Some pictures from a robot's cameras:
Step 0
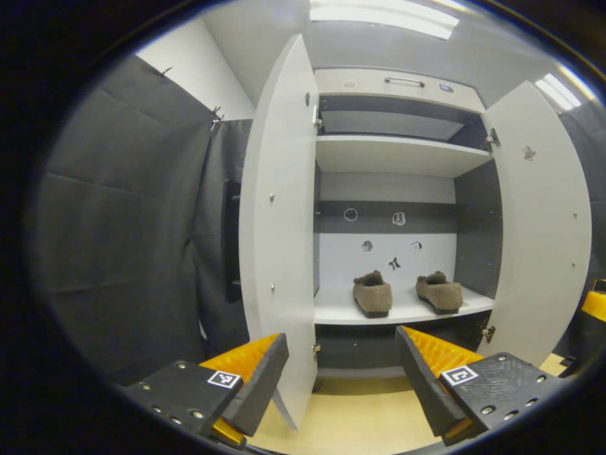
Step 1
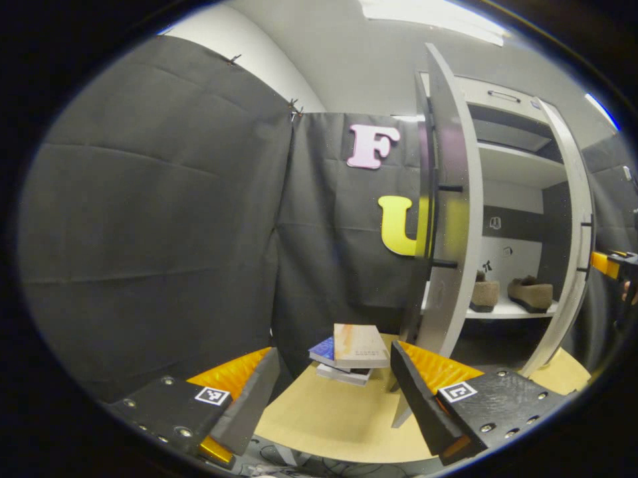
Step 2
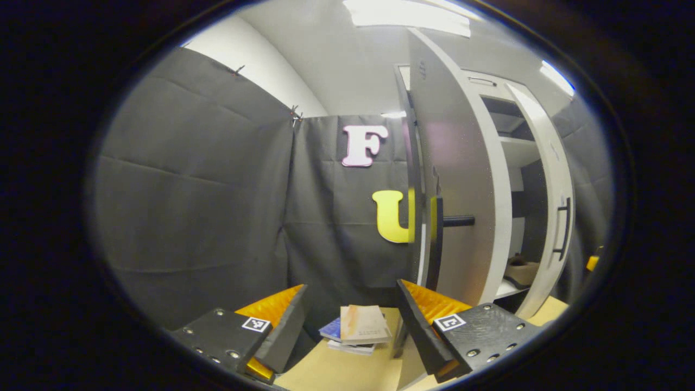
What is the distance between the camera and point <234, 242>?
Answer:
24.3 in
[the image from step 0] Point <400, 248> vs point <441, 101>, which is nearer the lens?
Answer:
point <441, 101>
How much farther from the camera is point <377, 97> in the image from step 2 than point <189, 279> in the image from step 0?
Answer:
63.8 in
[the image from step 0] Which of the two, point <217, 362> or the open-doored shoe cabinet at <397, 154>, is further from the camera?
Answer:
the open-doored shoe cabinet at <397, 154>
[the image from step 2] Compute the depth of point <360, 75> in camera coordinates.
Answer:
80.3 in
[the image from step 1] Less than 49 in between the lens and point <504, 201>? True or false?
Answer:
true
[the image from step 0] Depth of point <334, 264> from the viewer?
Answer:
27.6 in
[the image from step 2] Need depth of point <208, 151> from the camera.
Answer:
20.6 in
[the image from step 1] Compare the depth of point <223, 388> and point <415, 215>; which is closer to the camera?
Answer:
point <223, 388>
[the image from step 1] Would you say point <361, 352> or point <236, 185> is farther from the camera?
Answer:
point <236, 185>
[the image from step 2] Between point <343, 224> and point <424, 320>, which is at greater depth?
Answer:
point <343, 224>
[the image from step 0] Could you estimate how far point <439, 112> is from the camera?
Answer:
16.7 in
